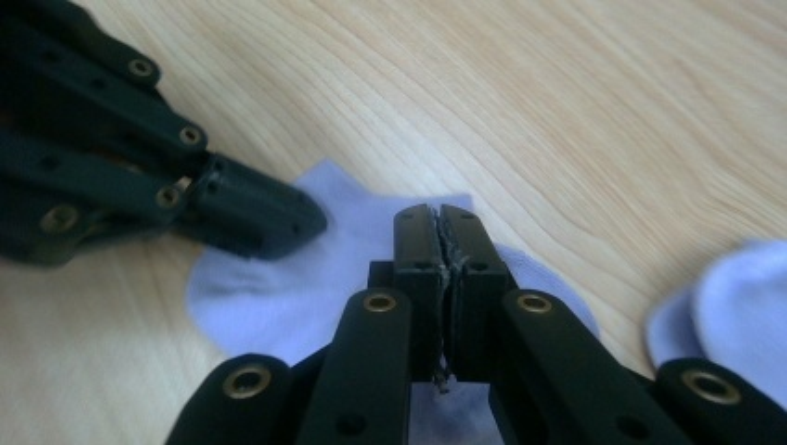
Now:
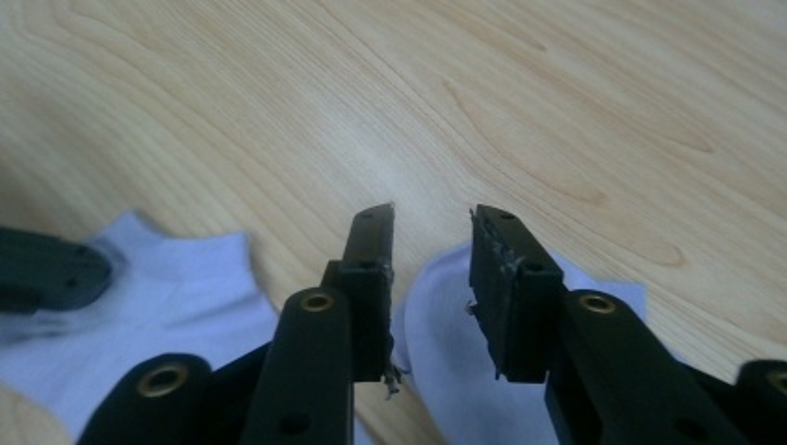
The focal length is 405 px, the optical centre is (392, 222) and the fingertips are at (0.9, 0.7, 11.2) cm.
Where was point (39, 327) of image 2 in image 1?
[239, 276]
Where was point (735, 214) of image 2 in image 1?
out of view
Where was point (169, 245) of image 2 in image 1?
[376, 203]
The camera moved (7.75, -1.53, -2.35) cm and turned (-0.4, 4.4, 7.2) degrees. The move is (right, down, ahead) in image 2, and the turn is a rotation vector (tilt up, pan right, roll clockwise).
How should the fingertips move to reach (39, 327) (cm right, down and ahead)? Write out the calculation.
Same point in image 1: (239, 276)
Lens distortion: small
With the camera's turn undone = (239, 276) rotated by (0.4, -4.4, -7.2) degrees = (211, 296)
Parallax in x = 211 - 39 = 172 px
Pixels from centre = 211 - 392 = -181 px
Depth = (focal length × move right - pixels from centre × move ahead) / parallax = (405 × 7.75 - (-181) × (-2.35)) / 172 = (3138.75 - 425.35) / 172 = 2713.4 / 172 = 15.8 cm
Right of the camera ≈ -13.9 cm
Down from the camera ≈ 4.2 cm
Offset = (right, down, depth) - fingertips = (-13.9, 4.2, 15.8) - (0.9, 0.7, 11.2) = (-14.8, 3.5, 4.6) cm
Between the fingers? no
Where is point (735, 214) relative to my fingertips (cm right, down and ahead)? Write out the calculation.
Same point in image 1: out of view, so can't triangulate
Estimated depth ≈ 18.6 cm
Right of the camera ≈ 15.9 cm
Down from the camera ≈ -0.4 cm
Offset = (right, down, depth) - fingertips = (15.9, -0.4, 18.6) - (0.9, 0.7, 11.2) = (15.0, -1.1, 7.4) cm
Between the fingers? no
